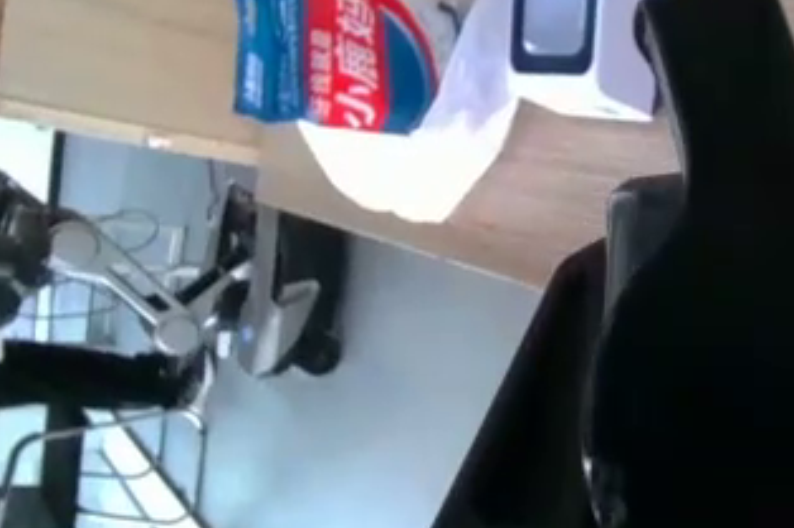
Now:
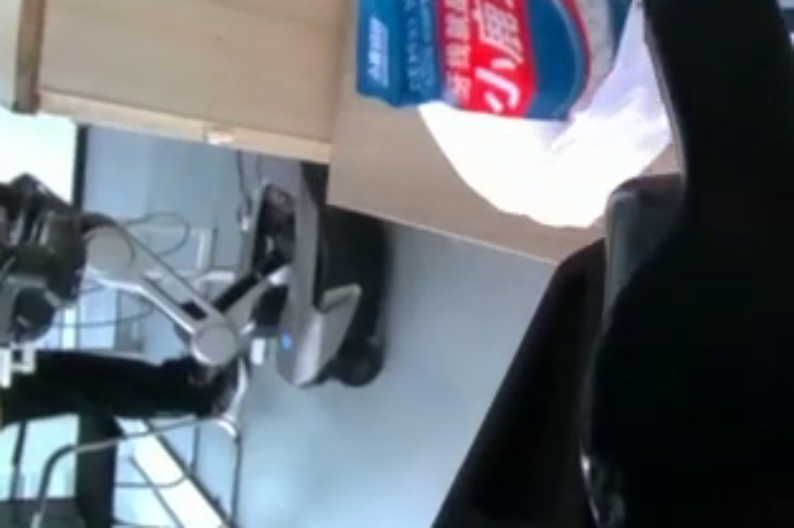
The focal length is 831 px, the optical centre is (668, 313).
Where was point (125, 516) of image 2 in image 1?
[90, 504]
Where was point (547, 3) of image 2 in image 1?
[403, 40]
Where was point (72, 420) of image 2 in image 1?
[39, 410]
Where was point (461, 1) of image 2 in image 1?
[325, 39]
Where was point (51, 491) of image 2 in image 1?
[17, 479]
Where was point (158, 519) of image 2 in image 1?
[122, 507]
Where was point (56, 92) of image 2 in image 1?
[10, 99]
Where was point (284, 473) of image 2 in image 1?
[246, 464]
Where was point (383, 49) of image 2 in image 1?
[257, 77]
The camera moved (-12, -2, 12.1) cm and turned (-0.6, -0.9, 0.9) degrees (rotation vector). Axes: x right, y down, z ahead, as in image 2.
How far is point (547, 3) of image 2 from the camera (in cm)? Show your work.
Same point in image 1: (403, 40)
Lens distortion: small
With the camera's turn undone = (403, 40) rotated by (0.6, 0.9, -0.9) degrees = (412, 36)
Disparity in x = 412 - 547 = -135 px
Pixels from centre = 412 - 668 = -256 px
Depth = (focal length * move right - pixels from centre * move ahead) / disparity = (831 * (-12) - (-256) * 12.1) / (-135) = (-9972 - (-3097.6)) / (-135) = -6874.4 / (-135) = 50.9 cm
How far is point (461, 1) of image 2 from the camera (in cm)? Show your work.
Same point in image 1: (325, 39)
Lens distortion: small
With the camera's turn undone = (325, 39) rotated by (0.6, 0.9, -0.9) degrees = (335, 36)
Disparity in x = 335 - 461 = -126 px
Pixels from centre = 335 - 668 = -333 px
Depth = (focal length * move right - pixels from centre * move ahead) / disparity = (831 * (-12) - (-333) * 12.1) / (-126) = (-9972 - (-4029.3)) / (-126) = -5942.7 / (-126) = 47.2 cm
